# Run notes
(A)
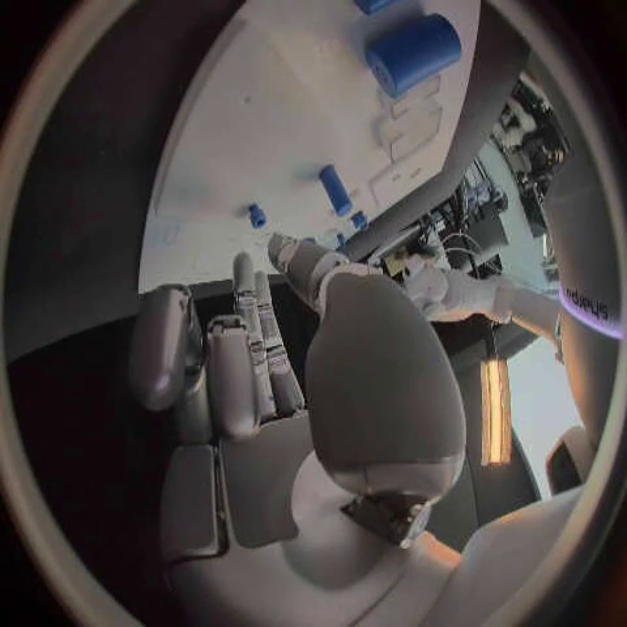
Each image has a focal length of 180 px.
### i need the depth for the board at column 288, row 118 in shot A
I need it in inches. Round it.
That's 4 in.

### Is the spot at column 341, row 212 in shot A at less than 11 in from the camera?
yes

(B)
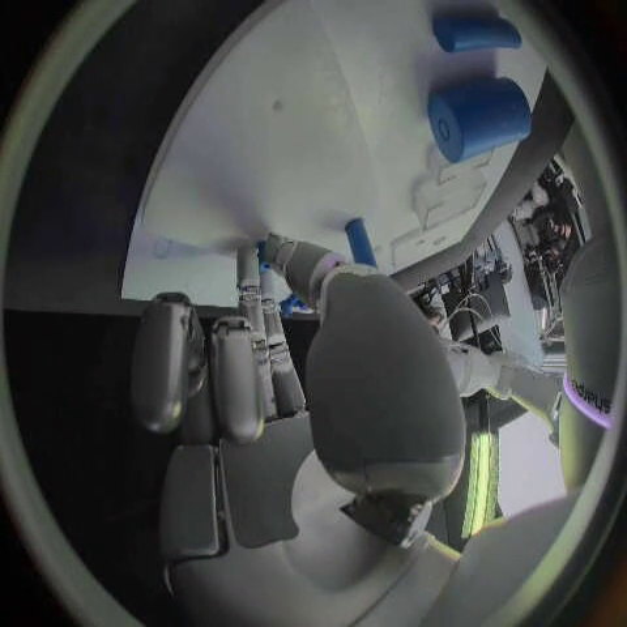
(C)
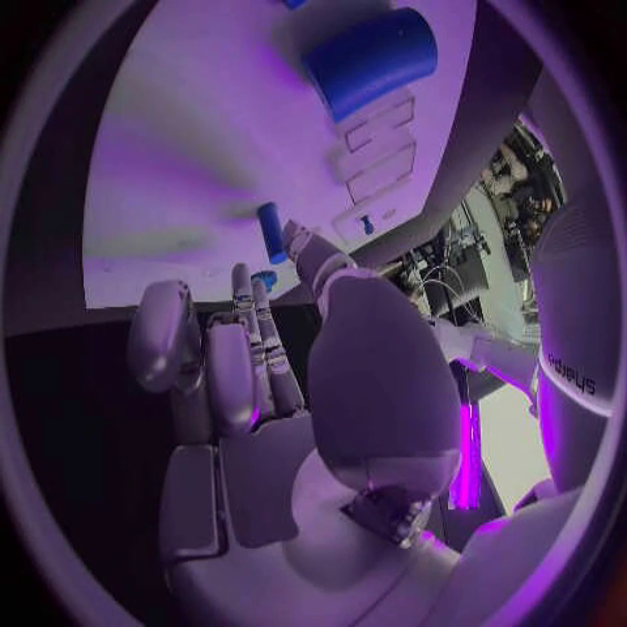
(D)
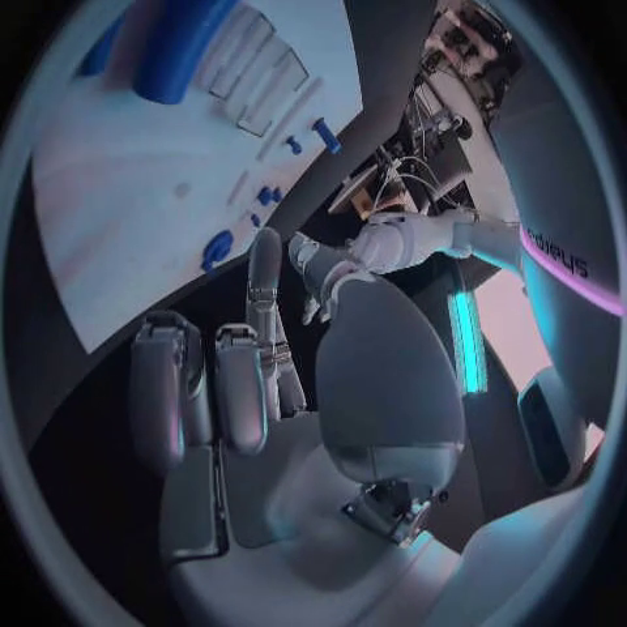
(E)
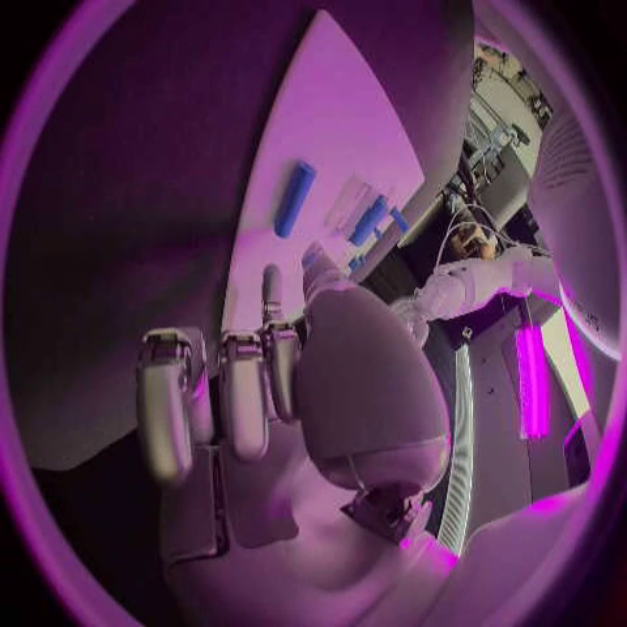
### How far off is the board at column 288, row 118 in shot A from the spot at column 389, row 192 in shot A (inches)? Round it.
Around 10 in.

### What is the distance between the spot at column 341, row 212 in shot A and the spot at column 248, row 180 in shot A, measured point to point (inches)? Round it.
3 in or so.

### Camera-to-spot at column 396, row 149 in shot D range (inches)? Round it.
Its depth is about 23 in.

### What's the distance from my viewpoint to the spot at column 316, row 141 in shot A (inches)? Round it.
Somewhere near 5 in.

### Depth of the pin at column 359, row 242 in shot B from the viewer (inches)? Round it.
5 in.

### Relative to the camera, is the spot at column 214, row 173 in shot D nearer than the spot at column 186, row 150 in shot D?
no

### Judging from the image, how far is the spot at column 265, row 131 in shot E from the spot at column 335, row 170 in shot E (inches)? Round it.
The distance is about 3 in.

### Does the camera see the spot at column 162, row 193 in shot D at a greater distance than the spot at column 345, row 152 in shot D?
no

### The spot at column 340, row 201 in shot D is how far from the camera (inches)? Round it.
66 in.

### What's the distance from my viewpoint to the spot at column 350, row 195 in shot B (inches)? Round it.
It's about 4 in away.

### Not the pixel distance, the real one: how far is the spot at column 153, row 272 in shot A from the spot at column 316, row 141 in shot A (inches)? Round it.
About 8 in.

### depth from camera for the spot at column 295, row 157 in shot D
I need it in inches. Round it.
The camera is 9 in from the spot at column 295, row 157 in shot D.

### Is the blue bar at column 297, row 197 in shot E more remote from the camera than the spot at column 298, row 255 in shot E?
no

